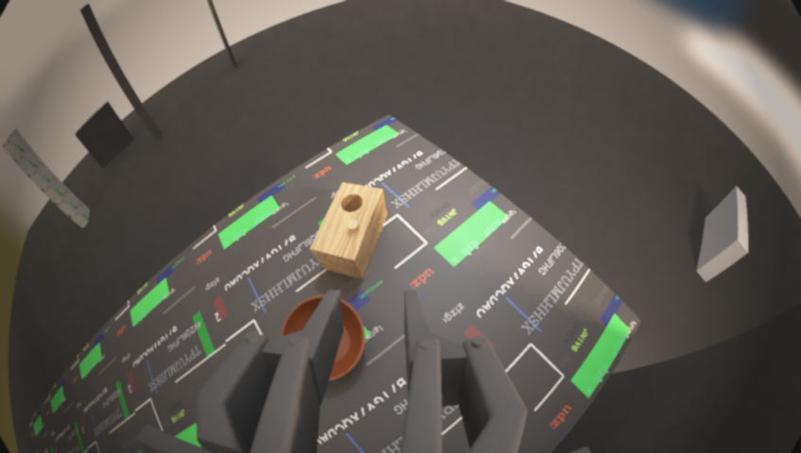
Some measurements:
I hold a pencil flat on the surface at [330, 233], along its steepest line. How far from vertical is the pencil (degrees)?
90

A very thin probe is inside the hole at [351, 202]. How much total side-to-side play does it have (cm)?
3.0

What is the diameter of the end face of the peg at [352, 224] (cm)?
1.3

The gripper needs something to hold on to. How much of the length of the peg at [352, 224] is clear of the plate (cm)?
1.0

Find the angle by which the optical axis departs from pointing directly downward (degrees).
32

